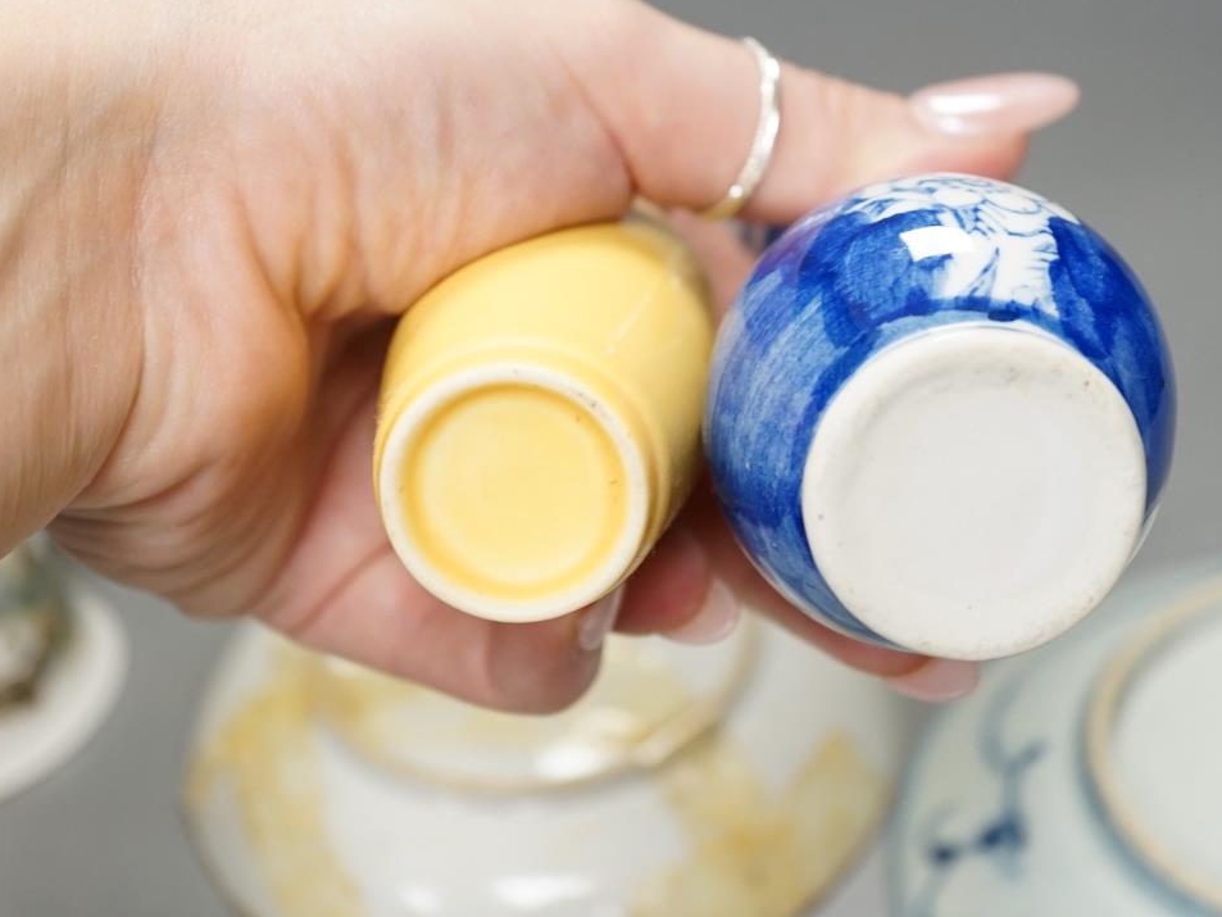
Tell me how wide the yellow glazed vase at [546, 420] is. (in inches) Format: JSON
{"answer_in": 1.8}

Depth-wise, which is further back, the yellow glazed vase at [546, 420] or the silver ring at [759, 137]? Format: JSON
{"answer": "silver ring"}

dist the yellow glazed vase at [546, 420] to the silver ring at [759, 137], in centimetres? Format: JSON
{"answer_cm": 8.1}

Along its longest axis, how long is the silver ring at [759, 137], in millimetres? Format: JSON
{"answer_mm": 21}

